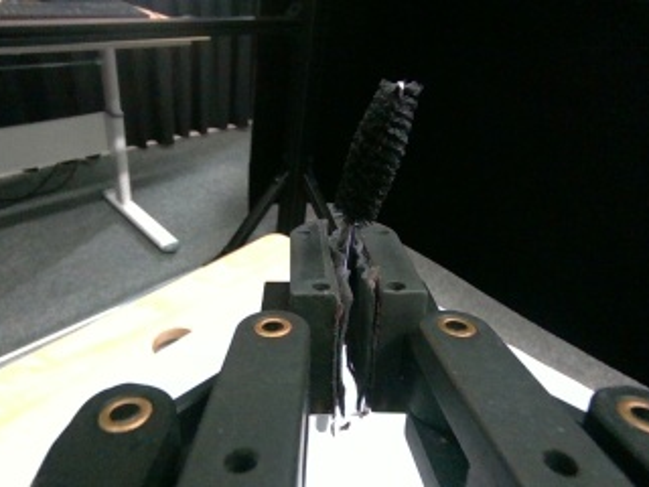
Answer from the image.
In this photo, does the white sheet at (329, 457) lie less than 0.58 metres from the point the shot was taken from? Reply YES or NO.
YES
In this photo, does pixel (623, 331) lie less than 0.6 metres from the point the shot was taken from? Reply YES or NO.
NO
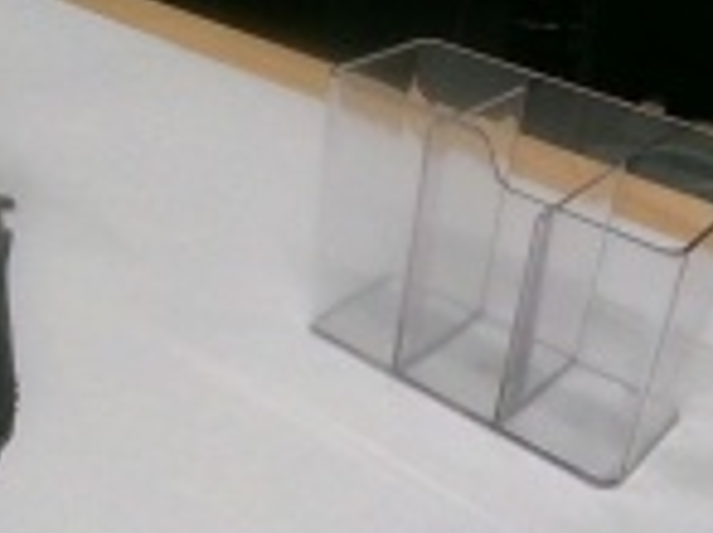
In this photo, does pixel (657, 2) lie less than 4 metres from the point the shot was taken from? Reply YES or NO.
YES
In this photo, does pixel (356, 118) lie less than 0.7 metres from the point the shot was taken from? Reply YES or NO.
YES
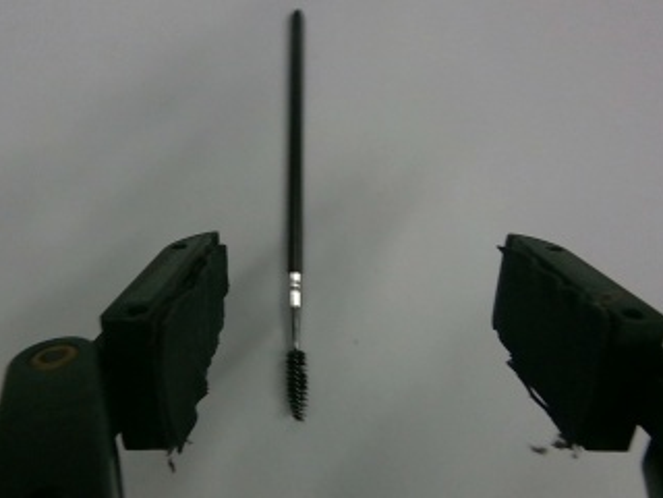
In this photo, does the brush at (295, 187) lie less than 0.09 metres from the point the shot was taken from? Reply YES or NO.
NO
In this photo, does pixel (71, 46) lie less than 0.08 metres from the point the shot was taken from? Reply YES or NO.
NO
